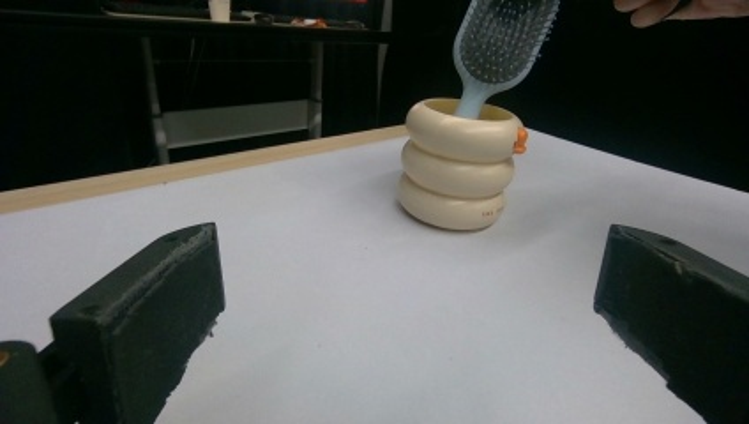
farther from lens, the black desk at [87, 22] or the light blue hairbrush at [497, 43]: The black desk
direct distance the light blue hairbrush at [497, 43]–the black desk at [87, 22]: 0.912 meters
